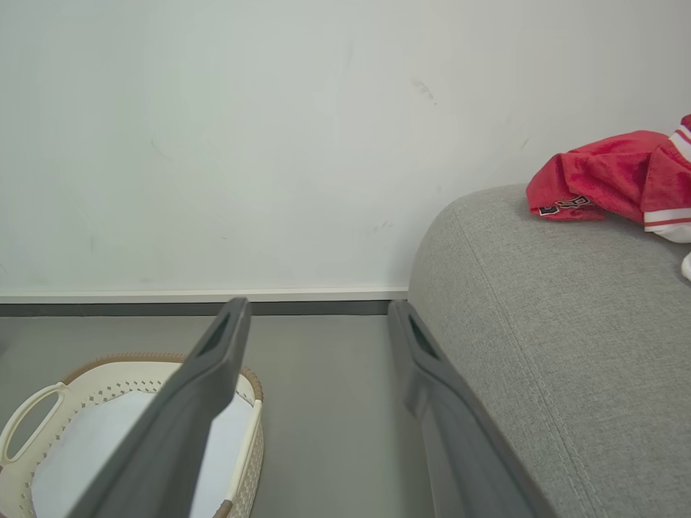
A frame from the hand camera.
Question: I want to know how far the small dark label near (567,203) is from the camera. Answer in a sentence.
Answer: The camera sees the small dark label near (567,203) at a depth of 13.5 in.

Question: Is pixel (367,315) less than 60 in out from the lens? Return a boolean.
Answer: true

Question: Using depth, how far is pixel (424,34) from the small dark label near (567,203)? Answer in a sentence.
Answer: The actual distance between pixel (424,34) and the small dark label near (567,203) is close to 12.2 in.

